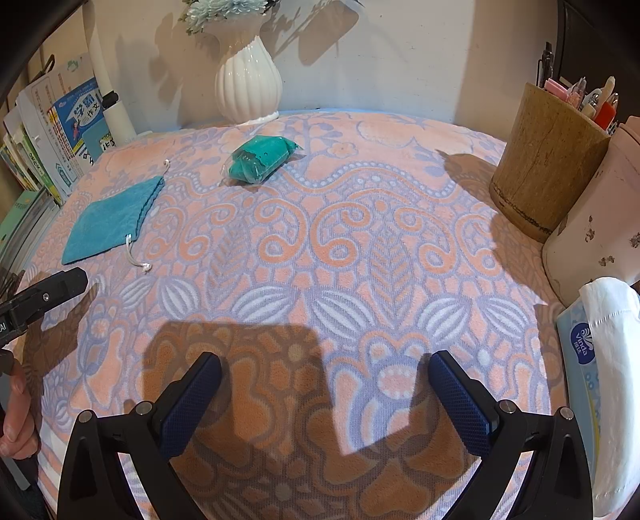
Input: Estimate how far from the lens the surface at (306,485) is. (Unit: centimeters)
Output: 7.8
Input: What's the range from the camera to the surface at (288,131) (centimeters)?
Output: 23.8
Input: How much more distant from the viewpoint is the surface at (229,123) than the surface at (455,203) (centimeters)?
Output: 10.1
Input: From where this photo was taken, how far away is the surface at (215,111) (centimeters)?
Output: 33.1
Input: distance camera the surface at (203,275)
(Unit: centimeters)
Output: 13.7
